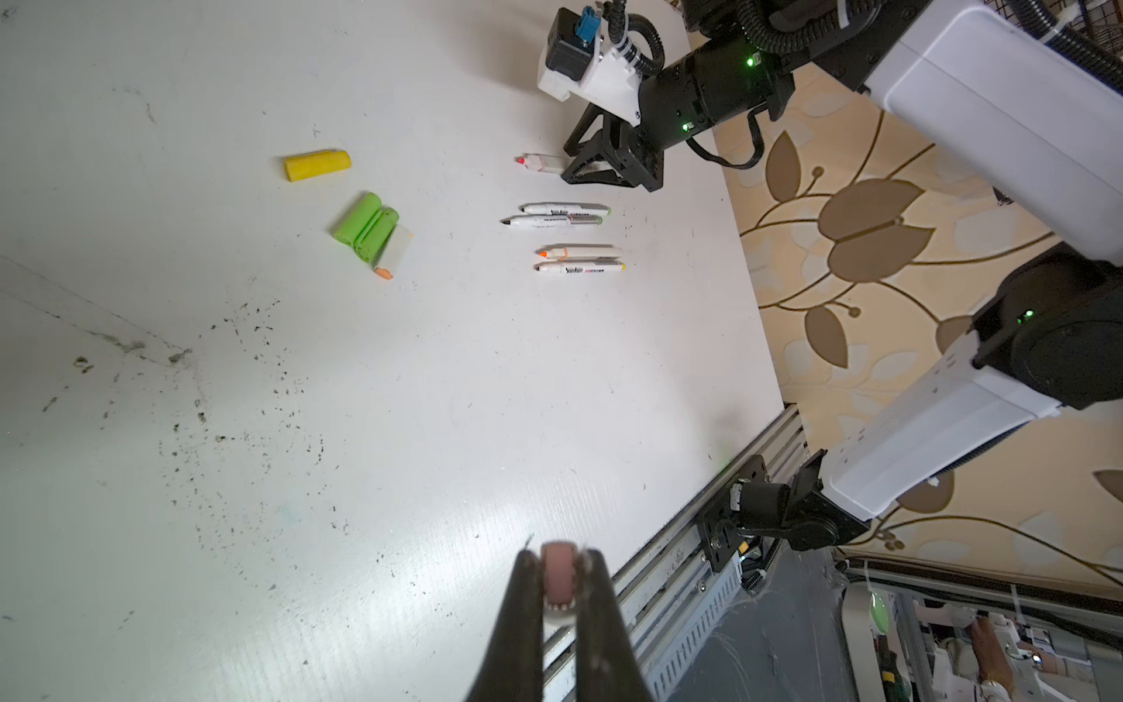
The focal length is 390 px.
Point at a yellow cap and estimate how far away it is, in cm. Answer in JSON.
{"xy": [325, 162], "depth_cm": 26.3}
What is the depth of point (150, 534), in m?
0.19
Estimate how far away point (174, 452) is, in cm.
20.0
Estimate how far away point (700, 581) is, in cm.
45.3
